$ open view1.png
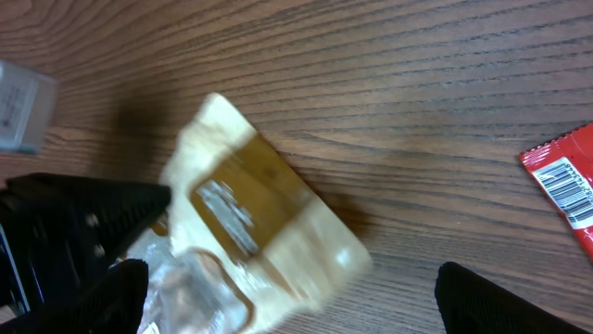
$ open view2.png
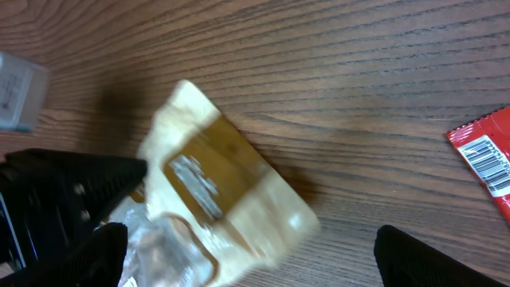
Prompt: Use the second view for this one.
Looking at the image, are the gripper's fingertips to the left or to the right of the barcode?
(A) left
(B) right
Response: A

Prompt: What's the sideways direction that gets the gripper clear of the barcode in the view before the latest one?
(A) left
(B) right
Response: A

